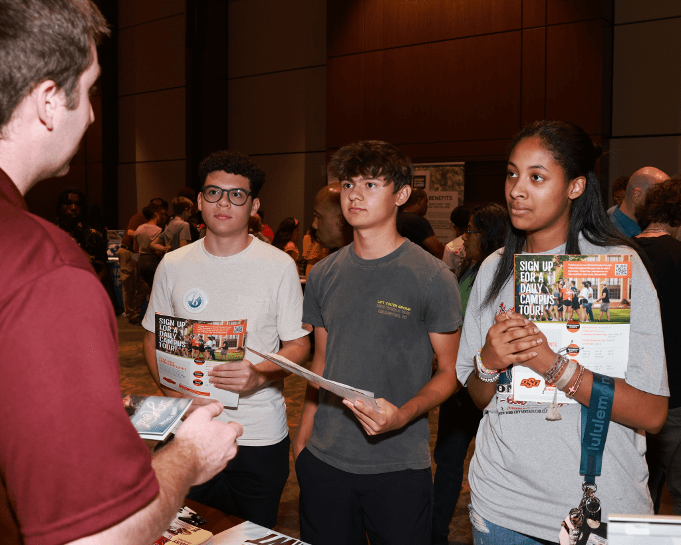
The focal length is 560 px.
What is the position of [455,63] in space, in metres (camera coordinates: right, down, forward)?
(1.53, -2.77, 7.37)

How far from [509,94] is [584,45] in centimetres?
98

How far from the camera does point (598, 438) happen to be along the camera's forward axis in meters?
1.22

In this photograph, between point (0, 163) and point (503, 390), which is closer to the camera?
point (0, 163)

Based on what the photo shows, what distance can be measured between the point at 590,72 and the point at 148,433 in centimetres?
684

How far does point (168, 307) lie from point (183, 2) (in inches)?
374

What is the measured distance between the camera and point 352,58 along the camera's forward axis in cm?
829

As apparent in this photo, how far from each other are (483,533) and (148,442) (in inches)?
114

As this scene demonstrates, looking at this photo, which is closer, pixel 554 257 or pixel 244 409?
pixel 554 257

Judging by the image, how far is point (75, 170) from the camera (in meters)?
11.7

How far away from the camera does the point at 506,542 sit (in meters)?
1.33

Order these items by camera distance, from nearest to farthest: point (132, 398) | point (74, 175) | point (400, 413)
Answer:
point (132, 398) → point (400, 413) → point (74, 175)

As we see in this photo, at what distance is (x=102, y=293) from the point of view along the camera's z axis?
2.15ft

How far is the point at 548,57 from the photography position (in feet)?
21.8

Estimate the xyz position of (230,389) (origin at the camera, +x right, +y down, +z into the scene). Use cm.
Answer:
(-36, 38, 182)

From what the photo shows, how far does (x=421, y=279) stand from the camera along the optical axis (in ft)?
5.71

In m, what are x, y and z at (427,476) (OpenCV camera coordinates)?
(0.27, 0.63, 1.72)

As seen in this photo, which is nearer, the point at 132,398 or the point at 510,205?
the point at 132,398

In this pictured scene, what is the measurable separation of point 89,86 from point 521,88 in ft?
22.7

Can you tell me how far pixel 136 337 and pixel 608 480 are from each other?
676 cm

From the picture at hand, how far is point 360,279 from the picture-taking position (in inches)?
71.6

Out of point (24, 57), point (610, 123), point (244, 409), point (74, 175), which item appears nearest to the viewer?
point (24, 57)

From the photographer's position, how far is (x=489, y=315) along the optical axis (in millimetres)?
1467
